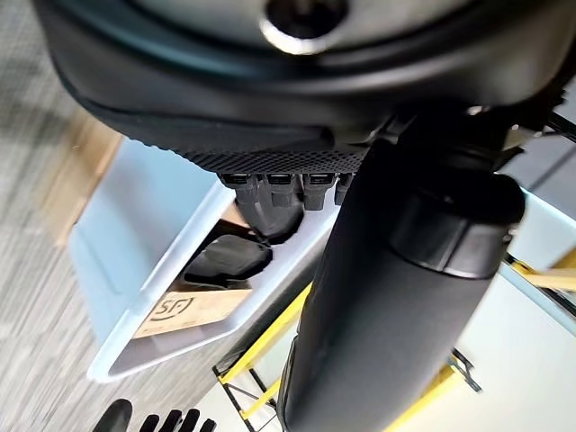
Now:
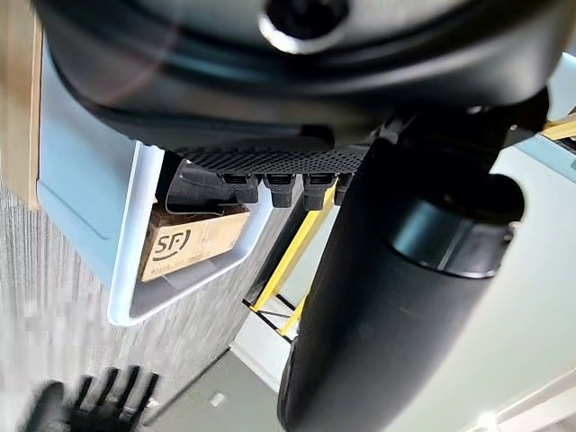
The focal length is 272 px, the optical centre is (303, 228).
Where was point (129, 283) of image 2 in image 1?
[123, 342]
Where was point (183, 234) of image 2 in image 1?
[186, 300]
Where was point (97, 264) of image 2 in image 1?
[99, 315]
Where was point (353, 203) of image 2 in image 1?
on the gripper
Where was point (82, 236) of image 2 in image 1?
[95, 284]
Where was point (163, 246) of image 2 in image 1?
[165, 308]
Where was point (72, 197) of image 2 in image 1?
[101, 247]
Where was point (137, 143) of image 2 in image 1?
[182, 226]
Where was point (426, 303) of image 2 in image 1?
on the gripper
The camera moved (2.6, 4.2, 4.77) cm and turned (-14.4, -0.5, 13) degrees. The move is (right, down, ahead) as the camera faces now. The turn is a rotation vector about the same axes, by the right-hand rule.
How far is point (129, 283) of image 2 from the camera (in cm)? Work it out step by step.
In image 1: (123, 342)
Lens distortion: small
With the camera's turn undone = (123, 342) rotated by (14.4, 0.5, -13) degrees = (161, 301)
Shift in x = 161 − 129 = 32 px
Pixels from centre = 161 − 303 = -142 px
Depth = (focal length × move right − pixels from centre × move ahead) / shift = (272 × 2.6 − (-142) × 4.77) / 32 = (707.2 − (-677.34)) / 32 = 1384.54 / 32 = 43.3 cm
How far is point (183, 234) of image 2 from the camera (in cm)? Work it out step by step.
In image 1: (186, 300)
Lens distortion: small
With the camera's turn undone = (186, 300) rotated by (14.4, 0.5, -13) degrees = (205, 253)
Shift in x = 205 − 183 = 22 px
Pixels from centre = 205 − 303 = -98 px
Depth = (focal length × move right − pixels from centre × move ahead) / shift = (272 × 2.6 − (-98) × 4.77) / 22 = (707.2 − (-467.46)) / 22 = 1174.66 / 22 = 53.4 cm
